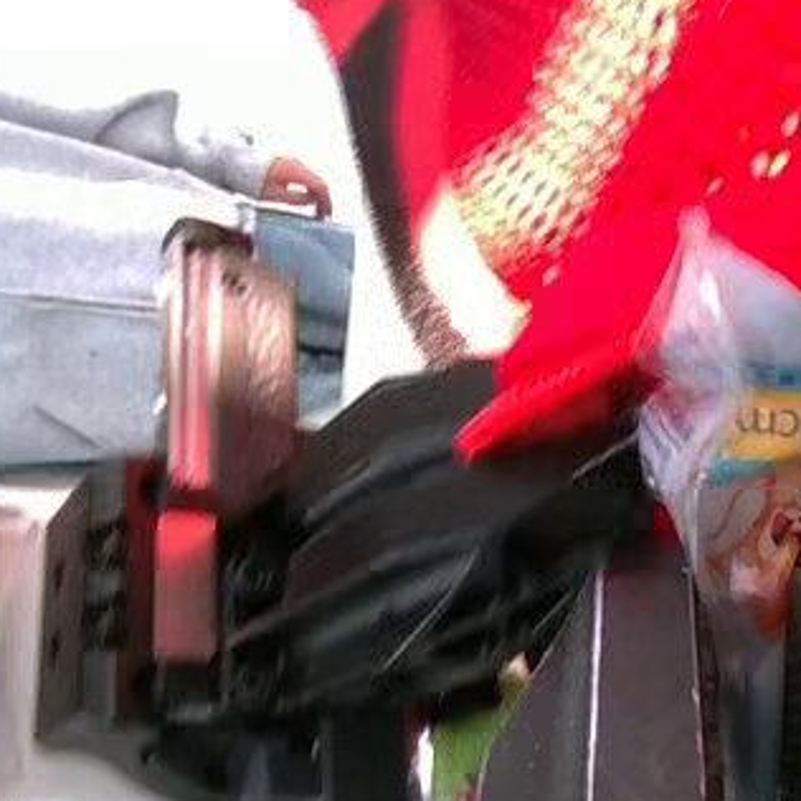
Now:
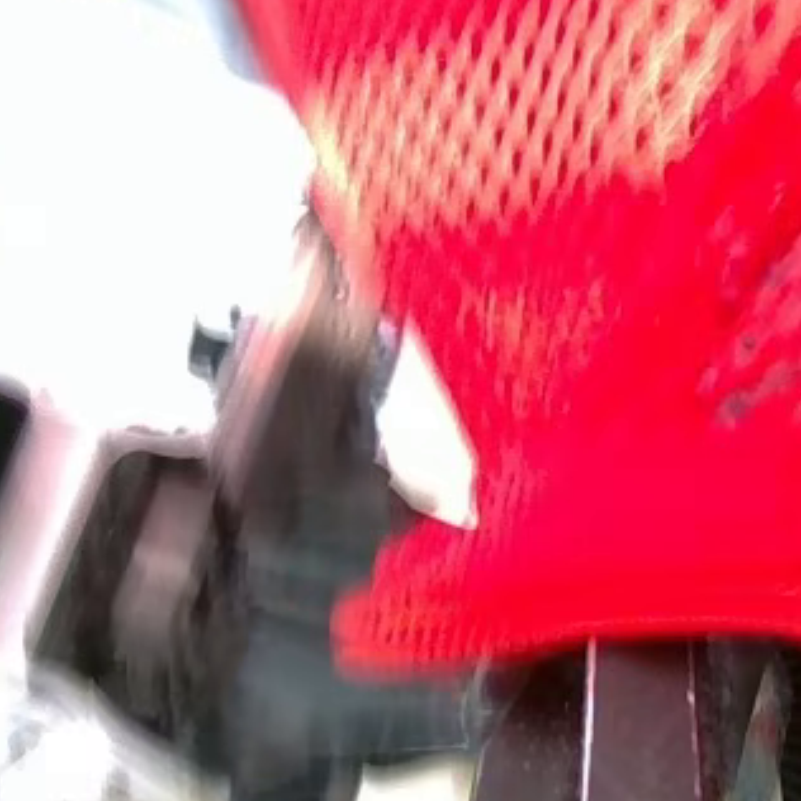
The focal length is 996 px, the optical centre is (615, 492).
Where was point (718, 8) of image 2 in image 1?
out of view
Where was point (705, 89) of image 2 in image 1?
out of view
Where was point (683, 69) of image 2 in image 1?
out of view
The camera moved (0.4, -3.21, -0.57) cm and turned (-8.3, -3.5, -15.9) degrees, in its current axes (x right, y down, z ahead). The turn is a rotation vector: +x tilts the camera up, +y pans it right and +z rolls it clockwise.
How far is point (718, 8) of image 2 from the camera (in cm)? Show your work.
Match in image 1: out of view, so can't triangulate
Estimated depth ≈ 7.0 cm
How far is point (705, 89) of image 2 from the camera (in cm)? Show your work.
Match in image 1: out of view, so can't triangulate
Estimated depth ≈ 7.1 cm
